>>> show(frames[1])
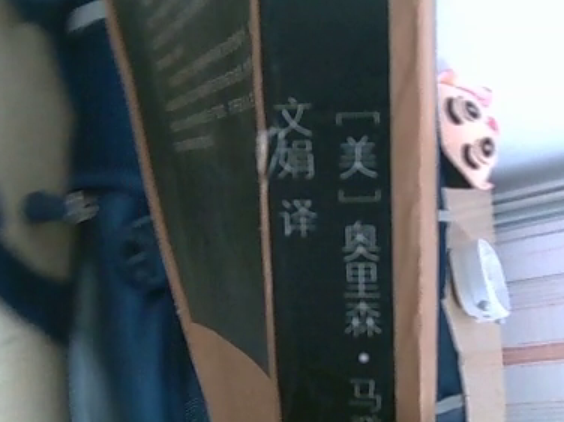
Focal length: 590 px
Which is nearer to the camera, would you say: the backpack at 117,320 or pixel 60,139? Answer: backpack at 117,320
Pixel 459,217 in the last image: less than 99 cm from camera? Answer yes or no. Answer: yes
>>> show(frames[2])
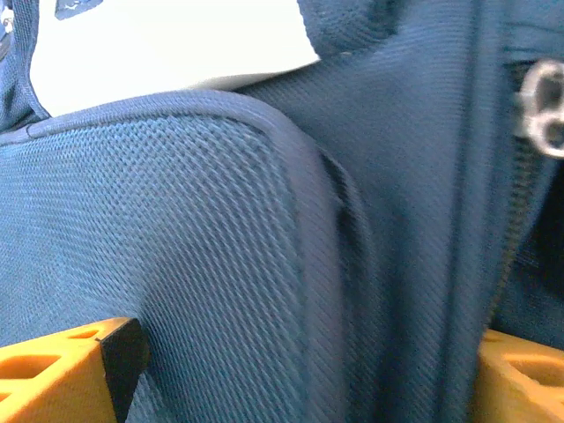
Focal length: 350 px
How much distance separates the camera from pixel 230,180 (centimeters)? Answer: 7.7
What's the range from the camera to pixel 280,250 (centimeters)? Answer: 7.2
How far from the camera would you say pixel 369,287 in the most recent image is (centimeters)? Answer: 7.6
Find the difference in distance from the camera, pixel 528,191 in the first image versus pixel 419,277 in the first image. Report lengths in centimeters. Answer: 88.2
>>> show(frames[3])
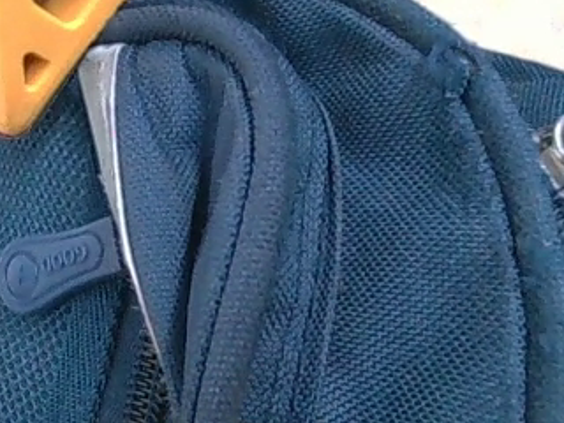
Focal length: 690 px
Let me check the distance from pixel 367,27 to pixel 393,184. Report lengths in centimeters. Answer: 2.4
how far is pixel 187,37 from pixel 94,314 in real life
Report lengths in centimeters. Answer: 4.5
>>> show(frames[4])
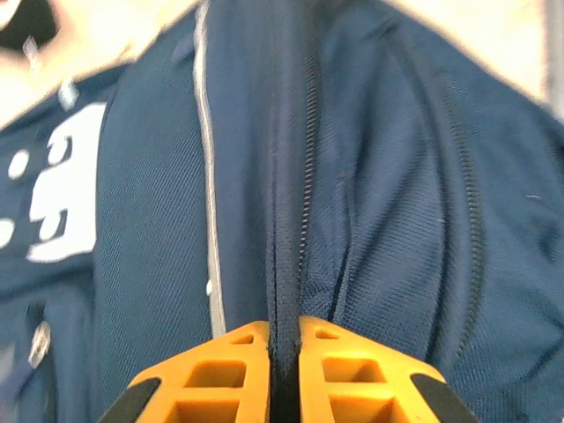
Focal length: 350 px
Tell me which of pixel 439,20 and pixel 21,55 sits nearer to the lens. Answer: pixel 439,20
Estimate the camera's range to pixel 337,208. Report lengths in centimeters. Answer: 14.0
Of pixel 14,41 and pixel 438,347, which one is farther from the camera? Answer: pixel 14,41
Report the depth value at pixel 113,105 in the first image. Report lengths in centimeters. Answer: 26.4
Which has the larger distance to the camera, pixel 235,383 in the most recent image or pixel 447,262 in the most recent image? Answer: pixel 447,262 in the most recent image
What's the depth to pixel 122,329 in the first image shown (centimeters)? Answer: 24.5
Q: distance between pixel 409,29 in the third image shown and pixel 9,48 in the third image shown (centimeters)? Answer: 6.0
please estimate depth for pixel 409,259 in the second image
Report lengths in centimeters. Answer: 7.2
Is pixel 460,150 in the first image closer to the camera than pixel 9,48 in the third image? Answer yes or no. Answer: no
